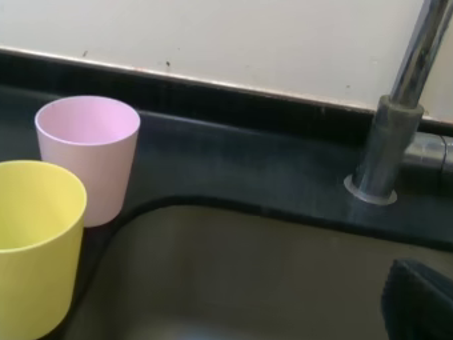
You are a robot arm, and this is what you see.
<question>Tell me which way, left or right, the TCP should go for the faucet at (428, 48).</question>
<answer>Right</answer>
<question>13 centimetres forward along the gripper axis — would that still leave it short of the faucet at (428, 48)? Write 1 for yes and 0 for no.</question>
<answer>1</answer>
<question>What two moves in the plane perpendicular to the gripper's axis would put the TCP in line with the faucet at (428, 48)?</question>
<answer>20.2 centimetres to the right, 4.0 centimetres down</answer>
